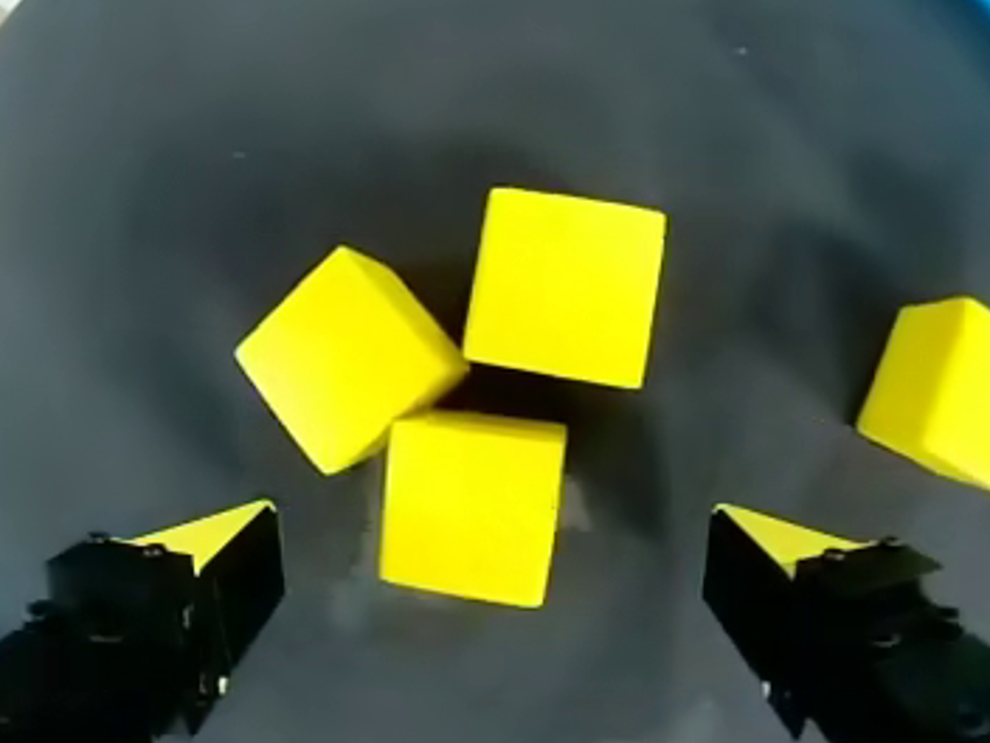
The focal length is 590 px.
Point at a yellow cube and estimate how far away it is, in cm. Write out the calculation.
Location: (566, 268)
Edges: (550, 376), (580, 198)
Size in the image = √((580 − 550)² + (376 − 198)²) = 181 px
Actual size ≈ 3.0 cm
Distance from the camera = focal length × actual size / size in the image = 590 × 3.0 / 181 = 9.8 cm
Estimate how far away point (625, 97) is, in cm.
13.0
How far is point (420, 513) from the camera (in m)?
0.097
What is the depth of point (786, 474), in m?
0.116
